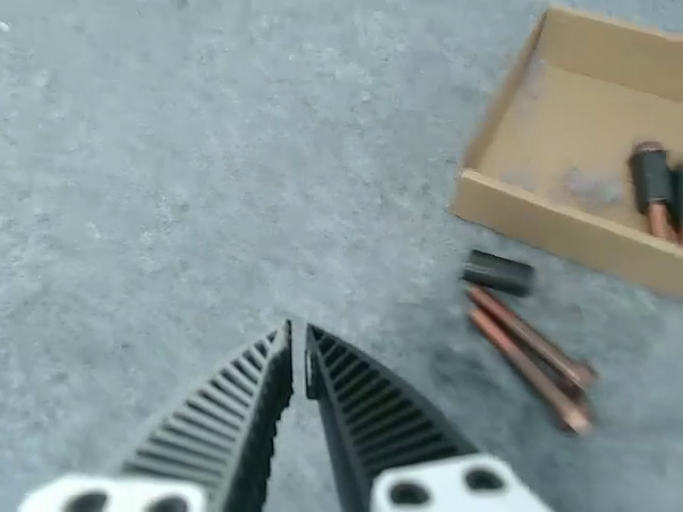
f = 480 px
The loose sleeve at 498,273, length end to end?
34 mm.
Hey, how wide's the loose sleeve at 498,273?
16 mm.
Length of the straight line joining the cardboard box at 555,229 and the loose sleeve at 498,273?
34 mm.
